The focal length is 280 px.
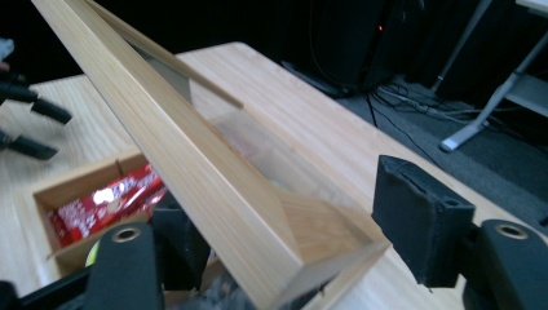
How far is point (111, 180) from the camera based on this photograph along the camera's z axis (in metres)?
0.274

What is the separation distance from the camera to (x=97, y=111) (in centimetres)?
42.9

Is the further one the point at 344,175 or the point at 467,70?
the point at 467,70

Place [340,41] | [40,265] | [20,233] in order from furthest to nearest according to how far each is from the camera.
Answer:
[340,41], [20,233], [40,265]

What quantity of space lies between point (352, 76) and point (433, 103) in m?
0.671

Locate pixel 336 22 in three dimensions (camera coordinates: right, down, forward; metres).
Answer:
(0.347, -0.726, 1.520)

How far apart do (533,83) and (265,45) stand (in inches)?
56.63

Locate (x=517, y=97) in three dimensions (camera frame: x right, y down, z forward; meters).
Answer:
(1.313, -0.314, 1.493)

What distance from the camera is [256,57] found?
0.625 meters

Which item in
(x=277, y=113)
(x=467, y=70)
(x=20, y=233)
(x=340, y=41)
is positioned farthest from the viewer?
(x=467, y=70)

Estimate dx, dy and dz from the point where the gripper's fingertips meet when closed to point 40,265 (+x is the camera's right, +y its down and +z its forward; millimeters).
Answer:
(-170, 68, 81)

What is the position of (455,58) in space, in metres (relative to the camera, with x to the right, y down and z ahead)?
(1.160, -0.618, 1.767)

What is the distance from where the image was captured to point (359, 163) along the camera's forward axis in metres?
0.419

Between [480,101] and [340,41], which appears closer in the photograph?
[340,41]

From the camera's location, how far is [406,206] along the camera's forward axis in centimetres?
7.8

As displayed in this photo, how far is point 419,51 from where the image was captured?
1.932 meters

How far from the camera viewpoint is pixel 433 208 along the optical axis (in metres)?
0.067

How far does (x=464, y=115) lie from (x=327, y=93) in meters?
0.909

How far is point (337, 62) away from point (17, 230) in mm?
1634

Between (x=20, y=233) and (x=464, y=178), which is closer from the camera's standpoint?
(x=20, y=233)

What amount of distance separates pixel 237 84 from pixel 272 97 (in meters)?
0.074

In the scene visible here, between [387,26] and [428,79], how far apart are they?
29.50 inches

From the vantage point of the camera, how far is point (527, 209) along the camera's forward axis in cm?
130.1

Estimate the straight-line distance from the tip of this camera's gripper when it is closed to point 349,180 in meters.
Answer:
0.296

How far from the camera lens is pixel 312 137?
1.466 ft

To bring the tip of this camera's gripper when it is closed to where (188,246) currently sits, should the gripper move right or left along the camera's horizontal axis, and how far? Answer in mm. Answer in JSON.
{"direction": "left", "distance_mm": 30}

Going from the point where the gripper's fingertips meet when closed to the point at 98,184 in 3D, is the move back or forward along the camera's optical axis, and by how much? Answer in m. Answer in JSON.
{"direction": "forward", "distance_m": 0.155}
